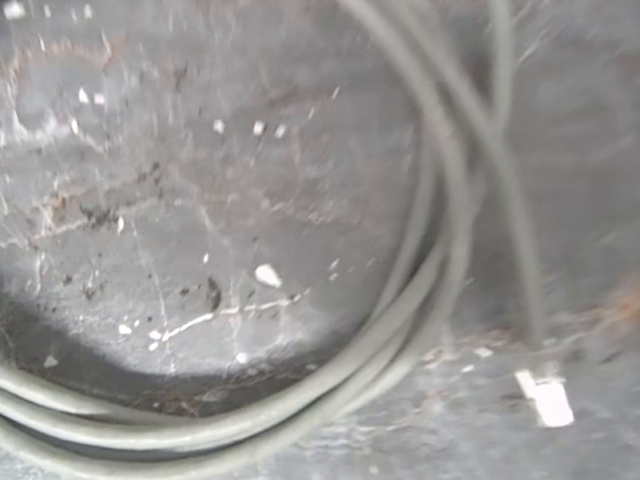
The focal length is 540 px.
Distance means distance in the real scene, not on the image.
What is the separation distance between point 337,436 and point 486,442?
49mm

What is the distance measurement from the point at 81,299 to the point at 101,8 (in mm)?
94

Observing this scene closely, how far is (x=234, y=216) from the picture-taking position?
7.10 inches

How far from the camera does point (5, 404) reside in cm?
15.6

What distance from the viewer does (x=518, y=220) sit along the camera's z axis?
0.613 ft

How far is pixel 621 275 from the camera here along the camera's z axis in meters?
0.189

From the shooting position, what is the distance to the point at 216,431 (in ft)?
0.534

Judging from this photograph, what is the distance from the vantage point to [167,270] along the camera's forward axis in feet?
0.585

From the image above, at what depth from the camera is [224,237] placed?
0.180 m

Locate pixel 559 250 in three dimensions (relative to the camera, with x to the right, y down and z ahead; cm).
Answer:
(7.9, 0.3, 18.8)

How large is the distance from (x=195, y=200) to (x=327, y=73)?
6.1 centimetres

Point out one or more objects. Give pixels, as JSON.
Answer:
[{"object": "grey cable coils", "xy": [124, 164]}, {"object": "clear plug", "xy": [547, 396]}]

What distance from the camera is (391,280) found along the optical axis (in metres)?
0.184

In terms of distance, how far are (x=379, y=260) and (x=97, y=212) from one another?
9.6cm

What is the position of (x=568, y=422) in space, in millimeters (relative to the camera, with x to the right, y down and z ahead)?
(81, 56, 186)
